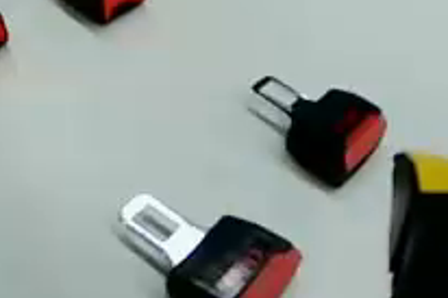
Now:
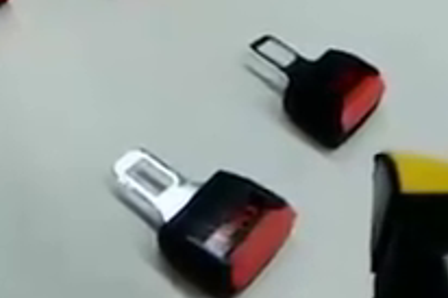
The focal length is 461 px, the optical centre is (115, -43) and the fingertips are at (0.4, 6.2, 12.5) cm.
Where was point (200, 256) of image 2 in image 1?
out of view
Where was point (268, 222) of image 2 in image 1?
[274, 265]
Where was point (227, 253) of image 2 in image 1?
[235, 296]
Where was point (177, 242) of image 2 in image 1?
[185, 286]
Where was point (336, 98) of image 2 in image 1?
[339, 138]
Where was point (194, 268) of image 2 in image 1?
out of view
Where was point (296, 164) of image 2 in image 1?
[301, 205]
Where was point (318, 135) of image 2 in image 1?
[322, 175]
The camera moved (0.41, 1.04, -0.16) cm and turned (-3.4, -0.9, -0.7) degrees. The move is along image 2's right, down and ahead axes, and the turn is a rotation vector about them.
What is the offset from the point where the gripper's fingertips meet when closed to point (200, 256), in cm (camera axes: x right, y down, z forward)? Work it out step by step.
Same point in image 1: out of view, so can't triangulate
Depth ≈ 15.5 cm
Right of the camera ≈ 3.4 cm
Down from the camera ≈ 12.0 cm
From the fingertips = (right, down, depth) - fingertips = (3.4, 12.0, 15.5) - (0.4, 6.2, 12.5) = (3.0, 5.8, 3.0) cm
Between the fingers? no
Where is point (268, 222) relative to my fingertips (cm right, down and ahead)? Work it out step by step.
Same point in image 1: (274, 265)
Lens distortion: too large to triangulate
Depth ≈ 16.1 cm
Right of the camera ≈ 6.4 cm
Down from the camera ≈ 11.0 cm
From the fingertips = (right, down, depth) - fingertips = (6.4, 11.0, 16.1) - (0.4, 6.2, 12.5) = (6.0, 4.8, 3.6) cm
Between the fingers? no
